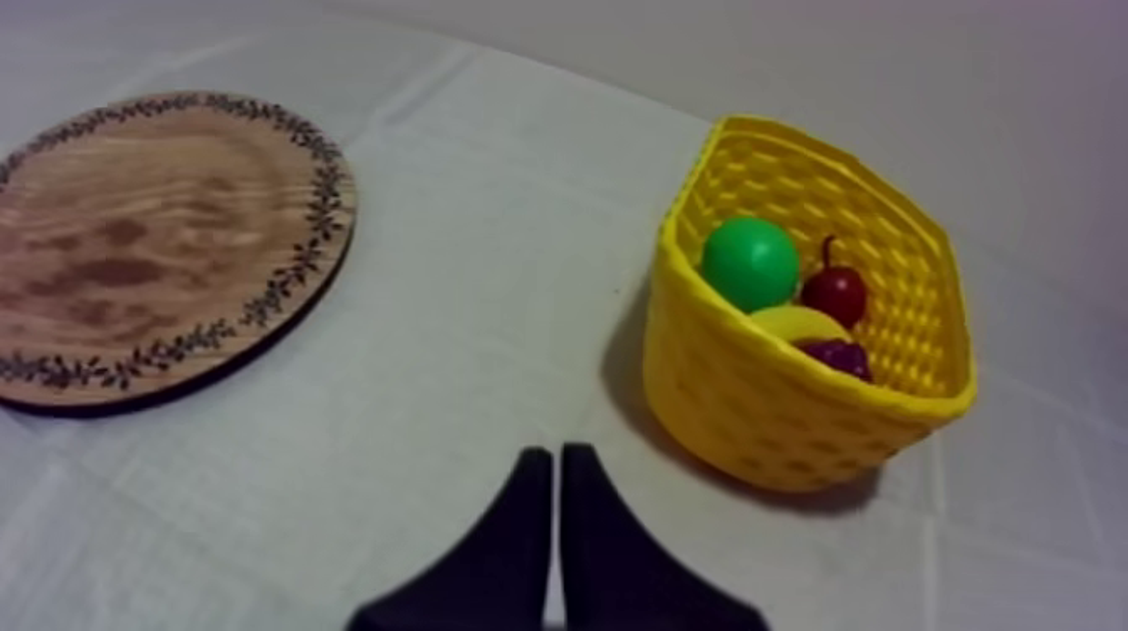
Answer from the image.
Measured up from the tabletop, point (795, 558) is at 0.000 metres.
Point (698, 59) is 0.055 metres above the tabletop.
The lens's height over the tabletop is 0.268 metres.
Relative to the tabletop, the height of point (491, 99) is 0.000 metres.
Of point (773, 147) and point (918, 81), point (918, 81) is higher.
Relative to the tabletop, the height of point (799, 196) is 0.065 metres.
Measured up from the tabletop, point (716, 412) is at 0.046 metres.
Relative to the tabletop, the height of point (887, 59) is 0.133 metres.
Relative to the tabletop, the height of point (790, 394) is 0.084 metres.
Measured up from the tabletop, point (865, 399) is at 0.100 metres.
